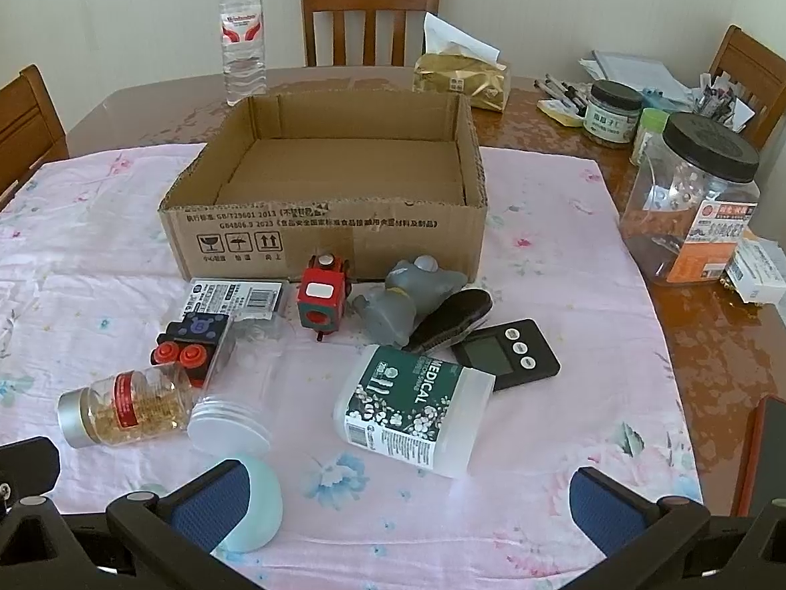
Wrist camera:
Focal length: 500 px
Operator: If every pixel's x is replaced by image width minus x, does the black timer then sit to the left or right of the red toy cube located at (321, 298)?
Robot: Left
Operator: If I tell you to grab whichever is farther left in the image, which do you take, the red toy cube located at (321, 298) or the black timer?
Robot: The red toy cube
